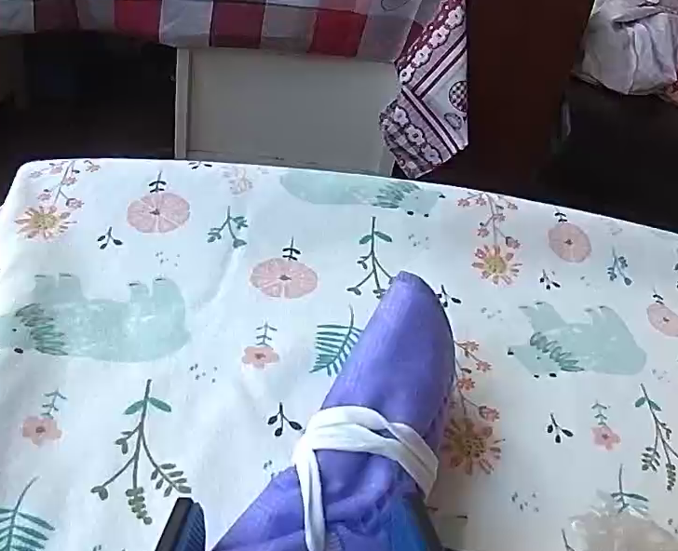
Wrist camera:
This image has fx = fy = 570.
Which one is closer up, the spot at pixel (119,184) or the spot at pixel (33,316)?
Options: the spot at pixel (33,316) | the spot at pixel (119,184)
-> the spot at pixel (33,316)
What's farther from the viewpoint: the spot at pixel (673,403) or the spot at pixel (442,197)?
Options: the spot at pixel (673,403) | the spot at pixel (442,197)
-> the spot at pixel (442,197)
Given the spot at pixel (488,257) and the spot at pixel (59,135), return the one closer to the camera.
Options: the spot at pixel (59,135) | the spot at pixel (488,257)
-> the spot at pixel (488,257)
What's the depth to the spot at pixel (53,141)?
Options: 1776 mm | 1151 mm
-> 1151 mm
